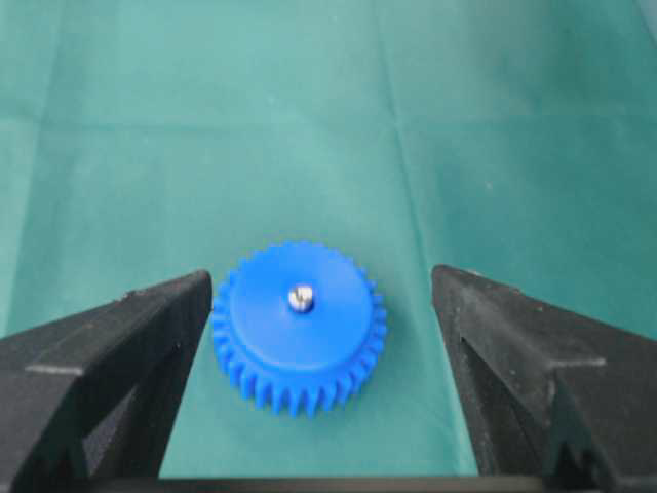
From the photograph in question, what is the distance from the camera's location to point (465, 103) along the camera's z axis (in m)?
0.46

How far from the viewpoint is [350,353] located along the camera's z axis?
1.073 feet

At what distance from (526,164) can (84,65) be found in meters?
0.30

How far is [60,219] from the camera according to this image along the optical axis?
388 mm

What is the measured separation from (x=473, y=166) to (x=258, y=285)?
6.81 inches

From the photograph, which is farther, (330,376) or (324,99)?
(324,99)

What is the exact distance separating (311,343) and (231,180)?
0.13m

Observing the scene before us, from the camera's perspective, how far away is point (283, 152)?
421 millimetres

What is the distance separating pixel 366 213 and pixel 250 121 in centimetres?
10.0

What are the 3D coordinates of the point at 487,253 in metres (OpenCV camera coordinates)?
(0.097, -0.002, 0.399)

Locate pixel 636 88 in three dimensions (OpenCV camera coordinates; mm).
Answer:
(228, -122, 485)

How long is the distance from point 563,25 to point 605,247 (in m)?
0.20

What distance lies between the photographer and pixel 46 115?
1.397ft

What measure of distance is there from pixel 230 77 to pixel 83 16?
12.1cm

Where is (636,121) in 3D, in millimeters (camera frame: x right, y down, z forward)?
(220, -95, 468)

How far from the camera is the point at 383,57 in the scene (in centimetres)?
47.7

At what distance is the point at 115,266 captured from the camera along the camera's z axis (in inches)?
14.81

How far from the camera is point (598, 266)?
1.331ft

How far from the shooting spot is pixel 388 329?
1.215 ft
